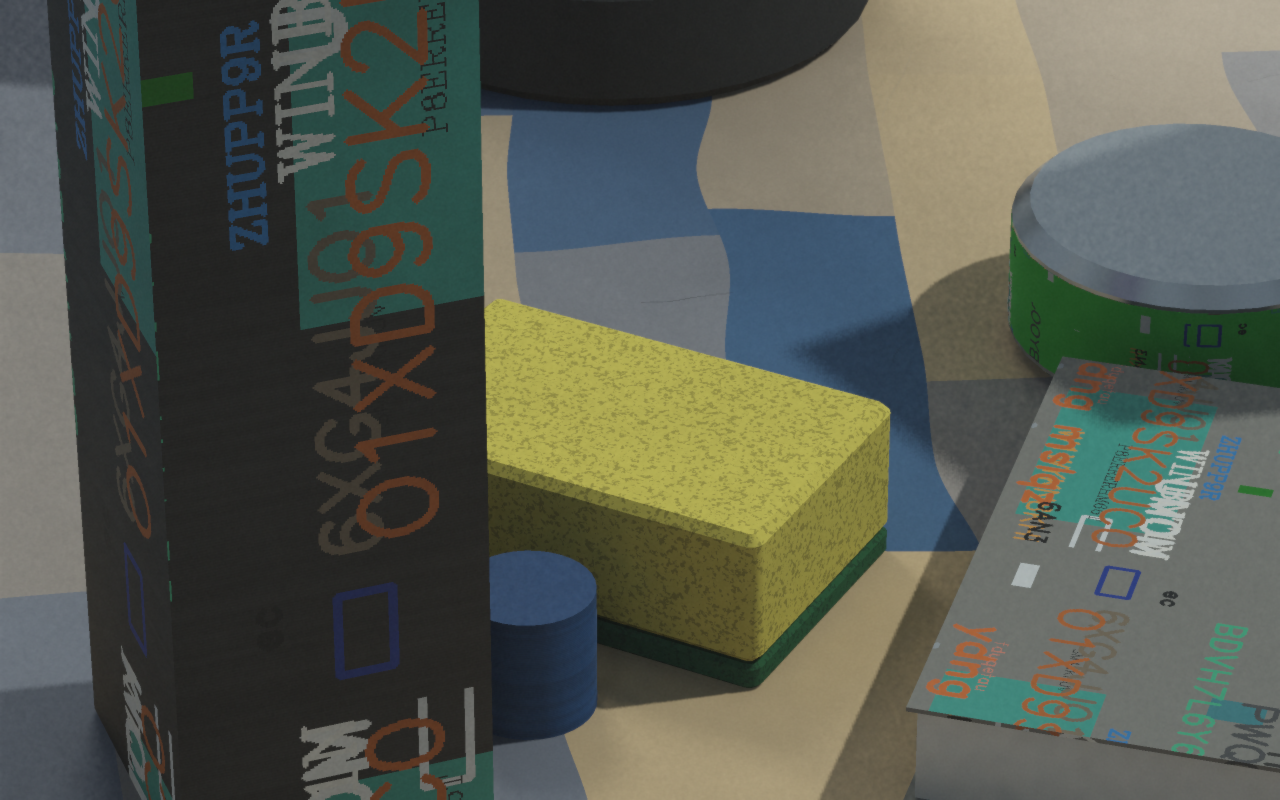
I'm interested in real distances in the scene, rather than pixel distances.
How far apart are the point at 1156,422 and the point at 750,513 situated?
0.352ft

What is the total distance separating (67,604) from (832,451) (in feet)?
0.545

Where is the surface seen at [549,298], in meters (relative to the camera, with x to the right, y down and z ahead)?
(-0.021, -0.024, 1.197)

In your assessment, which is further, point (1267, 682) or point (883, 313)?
point (883, 313)

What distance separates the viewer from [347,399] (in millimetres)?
955

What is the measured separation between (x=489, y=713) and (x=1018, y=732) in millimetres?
104

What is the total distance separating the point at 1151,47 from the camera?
51.52 inches

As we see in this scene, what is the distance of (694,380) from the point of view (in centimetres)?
109.2

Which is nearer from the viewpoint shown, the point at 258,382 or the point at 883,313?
the point at 258,382

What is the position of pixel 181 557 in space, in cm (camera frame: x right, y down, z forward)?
(-8.6, 3.0, 95.9)

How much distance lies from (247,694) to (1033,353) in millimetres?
255

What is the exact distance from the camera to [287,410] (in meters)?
0.951

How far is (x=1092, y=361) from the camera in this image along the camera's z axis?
112.6 centimetres

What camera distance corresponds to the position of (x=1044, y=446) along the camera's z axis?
3.593ft

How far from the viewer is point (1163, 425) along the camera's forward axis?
1102 millimetres

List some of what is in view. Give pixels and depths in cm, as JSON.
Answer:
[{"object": "sponge", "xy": [681, 487], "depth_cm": 105.5}]

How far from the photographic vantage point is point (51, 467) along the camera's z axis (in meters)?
1.133

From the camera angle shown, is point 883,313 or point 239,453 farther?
point 883,313
